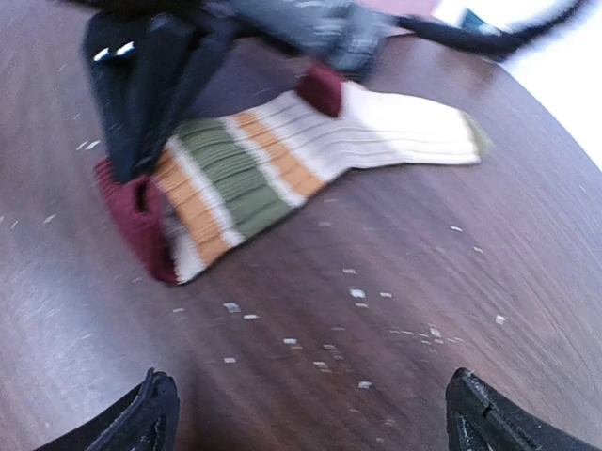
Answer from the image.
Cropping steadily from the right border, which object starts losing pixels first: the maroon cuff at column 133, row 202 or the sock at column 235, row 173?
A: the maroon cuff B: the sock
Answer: B
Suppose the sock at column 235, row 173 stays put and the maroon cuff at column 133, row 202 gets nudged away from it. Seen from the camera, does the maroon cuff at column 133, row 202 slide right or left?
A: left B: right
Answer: A
